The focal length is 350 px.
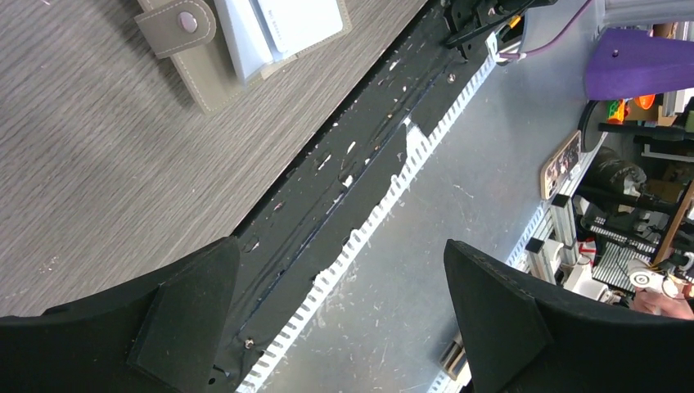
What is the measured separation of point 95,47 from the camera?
0.20 m

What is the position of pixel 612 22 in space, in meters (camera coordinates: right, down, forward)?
(0.498, -0.328, 0.656)

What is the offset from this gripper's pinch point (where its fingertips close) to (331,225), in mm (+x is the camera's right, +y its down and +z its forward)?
(-13, 9, 200)

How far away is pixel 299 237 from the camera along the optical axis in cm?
33.1

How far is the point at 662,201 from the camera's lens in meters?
2.85

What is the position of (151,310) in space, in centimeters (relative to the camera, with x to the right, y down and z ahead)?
(-4.5, 2.6, 8.2)

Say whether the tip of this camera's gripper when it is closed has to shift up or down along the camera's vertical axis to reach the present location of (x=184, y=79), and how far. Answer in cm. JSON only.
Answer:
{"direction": "up", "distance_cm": 8.6}

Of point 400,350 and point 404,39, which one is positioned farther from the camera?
point 400,350

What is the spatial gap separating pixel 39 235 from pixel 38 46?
4.19 inches

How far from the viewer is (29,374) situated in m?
0.05

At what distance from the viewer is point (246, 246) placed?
0.980 feet

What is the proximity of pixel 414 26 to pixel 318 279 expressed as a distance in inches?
10.79

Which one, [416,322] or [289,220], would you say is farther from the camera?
[416,322]

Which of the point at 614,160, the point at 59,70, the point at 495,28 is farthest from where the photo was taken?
the point at 614,160

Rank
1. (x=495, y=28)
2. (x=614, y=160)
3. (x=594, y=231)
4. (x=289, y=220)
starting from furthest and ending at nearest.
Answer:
(x=594, y=231), (x=614, y=160), (x=495, y=28), (x=289, y=220)

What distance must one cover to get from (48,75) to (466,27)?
37.6 centimetres

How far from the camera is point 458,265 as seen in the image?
0.421ft

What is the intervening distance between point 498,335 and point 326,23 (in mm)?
253

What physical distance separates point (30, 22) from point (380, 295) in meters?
0.38

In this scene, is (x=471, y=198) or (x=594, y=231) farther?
(x=594, y=231)

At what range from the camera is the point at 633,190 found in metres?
2.86

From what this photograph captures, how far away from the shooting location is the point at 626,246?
128.73 inches

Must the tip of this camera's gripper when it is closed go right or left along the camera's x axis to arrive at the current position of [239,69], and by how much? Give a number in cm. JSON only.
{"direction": "left", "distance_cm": 6.1}

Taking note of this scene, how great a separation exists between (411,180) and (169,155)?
259 millimetres

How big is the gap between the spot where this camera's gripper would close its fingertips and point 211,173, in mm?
155

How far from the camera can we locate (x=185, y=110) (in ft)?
0.79

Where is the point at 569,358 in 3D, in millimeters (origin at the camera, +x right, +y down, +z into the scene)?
(42, 30, 66)
